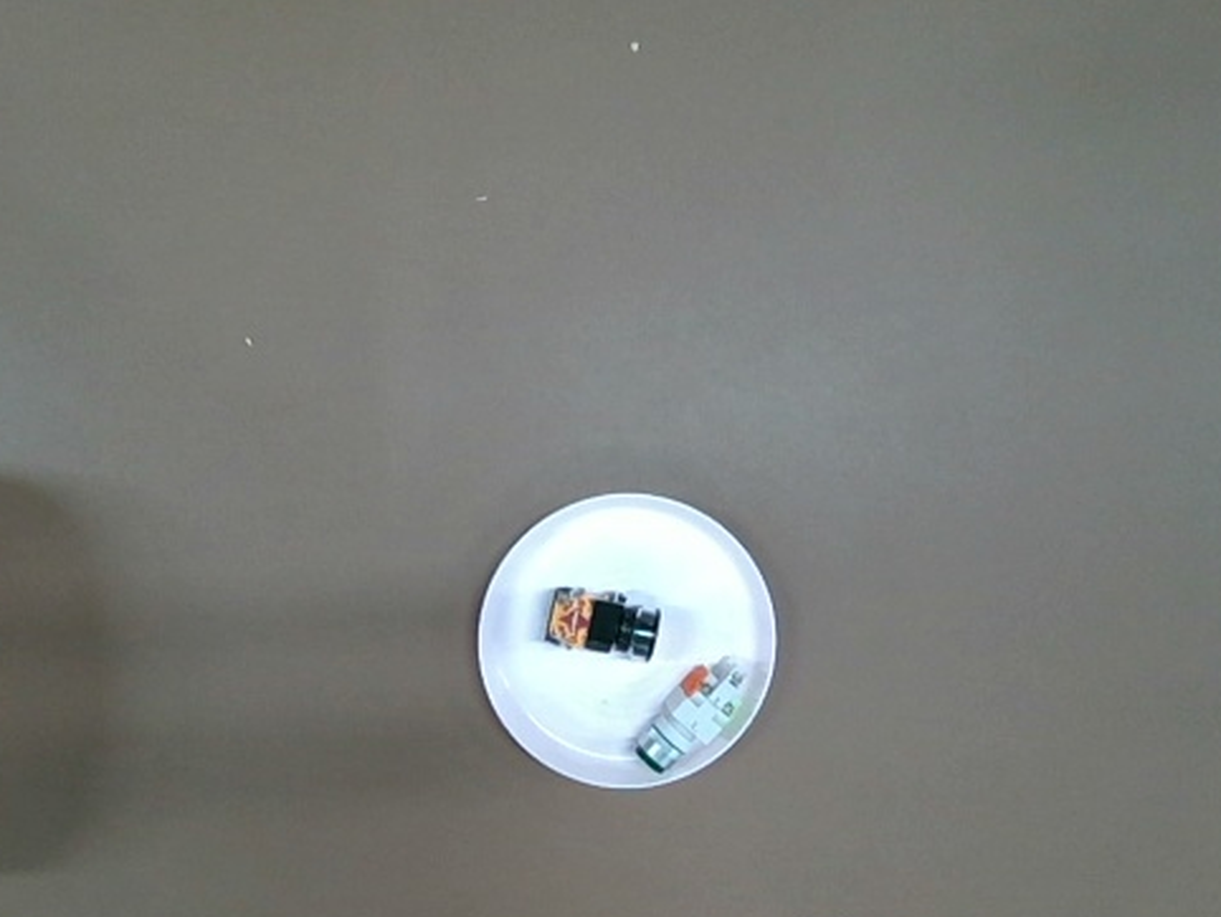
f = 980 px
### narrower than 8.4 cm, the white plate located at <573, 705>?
nope

